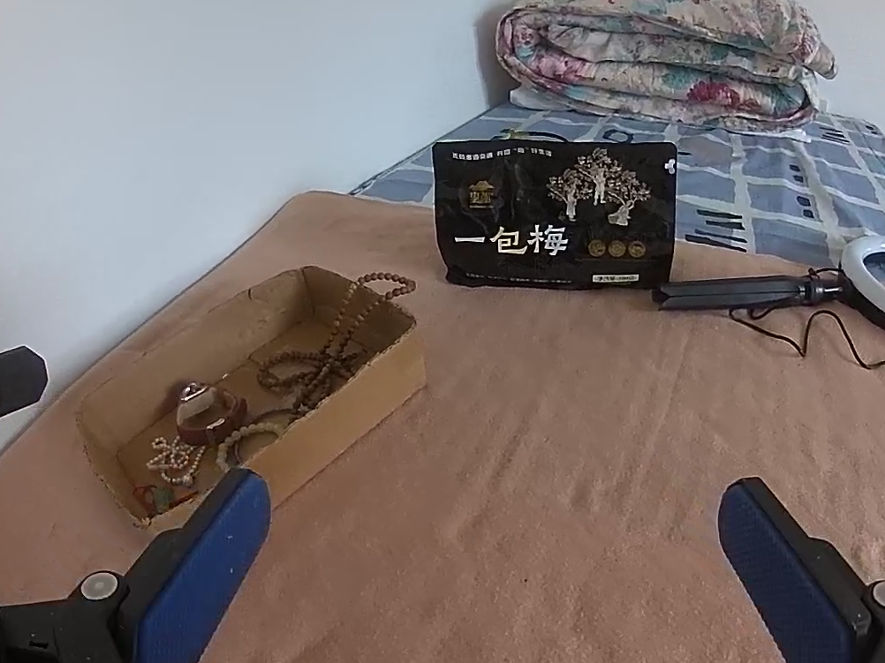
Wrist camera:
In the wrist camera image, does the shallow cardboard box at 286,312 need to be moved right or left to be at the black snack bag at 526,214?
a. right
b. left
a.

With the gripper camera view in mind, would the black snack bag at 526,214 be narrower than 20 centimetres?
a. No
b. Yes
b.

